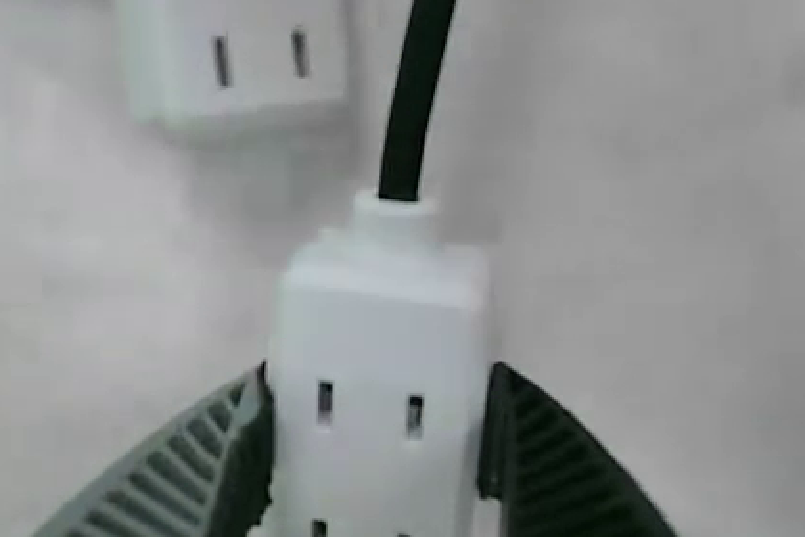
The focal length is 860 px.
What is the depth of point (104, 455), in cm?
16.3
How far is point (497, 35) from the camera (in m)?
0.139
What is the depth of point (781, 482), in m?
0.142
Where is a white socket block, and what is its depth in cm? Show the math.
Pixel: (378, 321)
Edge pixels: (268, 378), (483, 405)
Size in pixels = sqrt((483 - 268)**2 + (405 - 378)**2) = 217 px
Actual size ~ 2.8 cm
Distance = focal length * actual size / size in pixels = 860 * 2.8 / 217 = 11.1 cm
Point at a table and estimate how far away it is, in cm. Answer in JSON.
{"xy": [733, 70], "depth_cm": 13.4}
